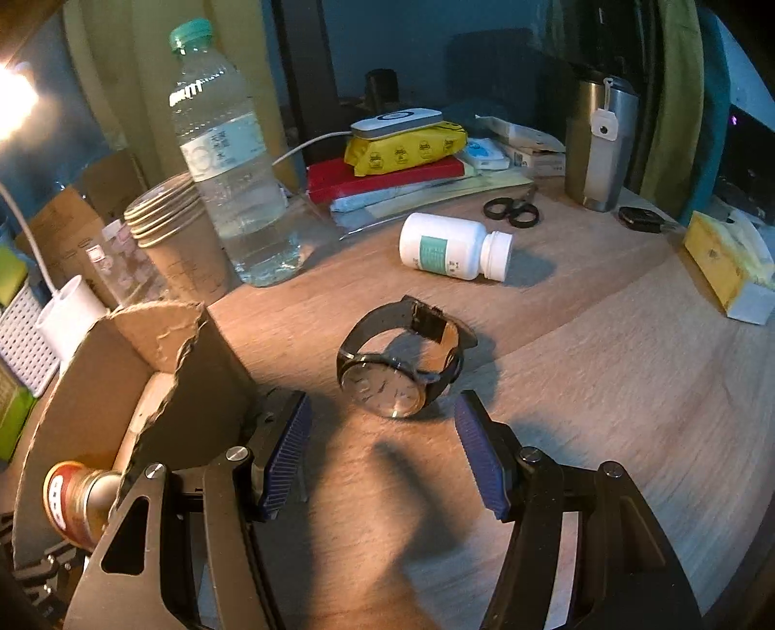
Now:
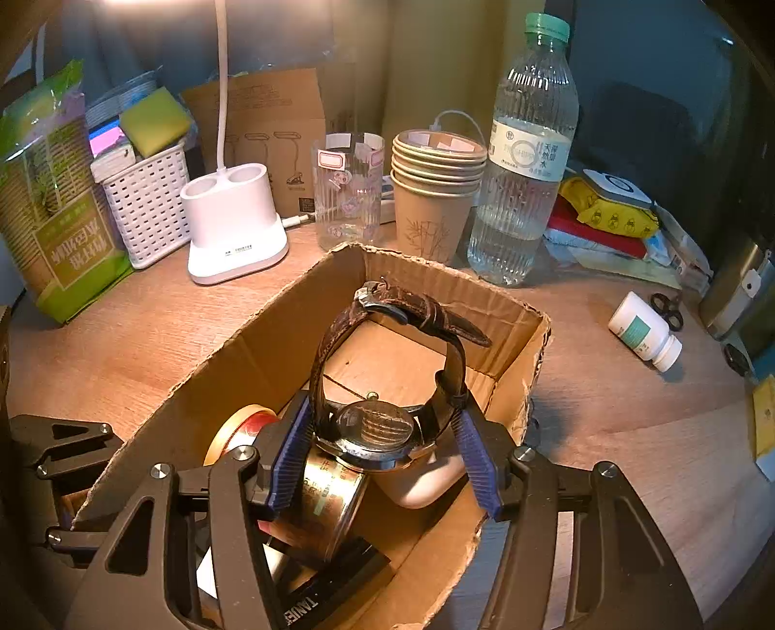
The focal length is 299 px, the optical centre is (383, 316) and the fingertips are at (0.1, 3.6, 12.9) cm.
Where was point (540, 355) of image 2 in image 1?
[185, 349]
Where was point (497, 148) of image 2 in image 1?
[190, 167]
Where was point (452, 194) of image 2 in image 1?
[173, 230]
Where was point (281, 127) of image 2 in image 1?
[78, 238]
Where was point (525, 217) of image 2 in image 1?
[244, 211]
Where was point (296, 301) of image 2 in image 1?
[78, 378]
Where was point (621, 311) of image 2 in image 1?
[402, 240]
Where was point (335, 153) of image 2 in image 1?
[95, 247]
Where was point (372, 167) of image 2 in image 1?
[123, 243]
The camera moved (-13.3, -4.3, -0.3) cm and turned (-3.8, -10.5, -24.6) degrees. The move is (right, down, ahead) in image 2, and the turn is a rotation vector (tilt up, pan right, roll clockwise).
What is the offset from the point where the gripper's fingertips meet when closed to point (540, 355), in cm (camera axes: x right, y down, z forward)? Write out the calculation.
In image 1: (185, 349)
Lens distortion: too large to triangulate
Depth ≈ 12.4 cm
Right of the camera ≈ 7.3 cm
Down from the camera ≈ 1.8 cm
From the fingertips = (right, down, depth) − fingertips = (7.3, 1.8, 12.4) − (0.1, 3.6, 12.9) = (7.2, -1.8, -0.5) cm
Between the fingers? no
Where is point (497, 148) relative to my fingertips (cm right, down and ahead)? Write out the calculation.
In image 1: (190, 167)
Lens distortion: too large to triangulate
Depth ≈ 17.9 cm
Right of the camera ≈ 8.2 cm
Down from the camera ≈ -12.1 cm
From the fingertips = (right, down, depth) − fingertips = (8.2, -12.1, 17.9) − (0.1, 3.6, 12.9) = (8.1, -15.7, 5.0) cm
Between the fingers? no
